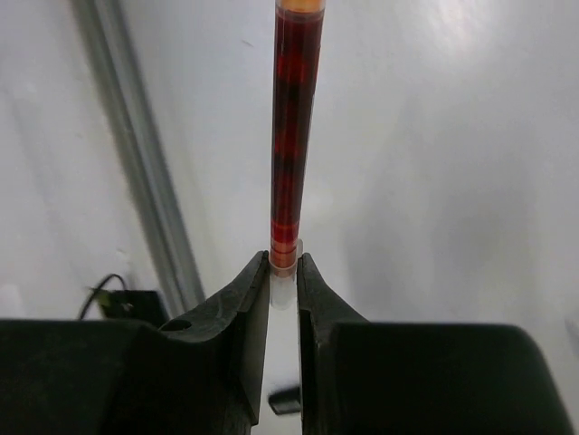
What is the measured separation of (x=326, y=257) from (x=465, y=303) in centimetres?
10.5

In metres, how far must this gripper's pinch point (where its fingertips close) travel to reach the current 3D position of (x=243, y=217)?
0.159

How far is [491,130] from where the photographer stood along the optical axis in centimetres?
21.1

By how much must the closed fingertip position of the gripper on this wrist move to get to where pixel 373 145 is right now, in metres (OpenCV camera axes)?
(0.057, -0.066, 0.092)

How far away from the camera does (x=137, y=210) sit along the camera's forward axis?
35.1cm

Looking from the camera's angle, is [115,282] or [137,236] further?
[115,282]

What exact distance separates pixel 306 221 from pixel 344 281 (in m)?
0.056

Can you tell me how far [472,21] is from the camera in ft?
0.651

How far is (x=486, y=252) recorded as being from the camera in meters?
0.233

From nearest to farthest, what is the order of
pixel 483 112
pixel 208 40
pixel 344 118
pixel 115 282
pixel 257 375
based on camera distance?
pixel 257 375, pixel 483 112, pixel 344 118, pixel 208 40, pixel 115 282

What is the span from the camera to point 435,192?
9.23 inches

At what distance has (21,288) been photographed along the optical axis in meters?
0.477

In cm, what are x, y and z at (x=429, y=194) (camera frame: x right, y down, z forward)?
(8.8, -1.4, 23.6)

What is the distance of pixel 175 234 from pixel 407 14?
264mm

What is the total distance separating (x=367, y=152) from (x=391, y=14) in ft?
0.279

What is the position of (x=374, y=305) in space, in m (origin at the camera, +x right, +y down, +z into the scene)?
(0.060, 0.071, 0.278)

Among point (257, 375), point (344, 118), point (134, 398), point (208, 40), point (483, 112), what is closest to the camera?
point (134, 398)

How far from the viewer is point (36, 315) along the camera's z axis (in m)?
0.502

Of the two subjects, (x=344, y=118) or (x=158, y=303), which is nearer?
(x=344, y=118)

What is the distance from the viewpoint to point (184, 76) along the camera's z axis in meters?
0.283

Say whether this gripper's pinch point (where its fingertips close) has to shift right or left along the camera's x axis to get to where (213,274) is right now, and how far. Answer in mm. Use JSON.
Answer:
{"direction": "left", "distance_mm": 73}

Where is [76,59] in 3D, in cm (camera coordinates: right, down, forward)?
(-20.0, -14.1, 31.8)

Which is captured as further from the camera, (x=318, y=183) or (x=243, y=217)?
(x=243, y=217)

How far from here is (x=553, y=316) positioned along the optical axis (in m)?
0.229

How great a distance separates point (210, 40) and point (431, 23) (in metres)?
0.156

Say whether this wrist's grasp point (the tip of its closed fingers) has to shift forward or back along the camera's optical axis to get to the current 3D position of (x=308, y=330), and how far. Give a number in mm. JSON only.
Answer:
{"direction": "back", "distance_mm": 77}

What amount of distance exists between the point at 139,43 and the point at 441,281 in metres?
0.302
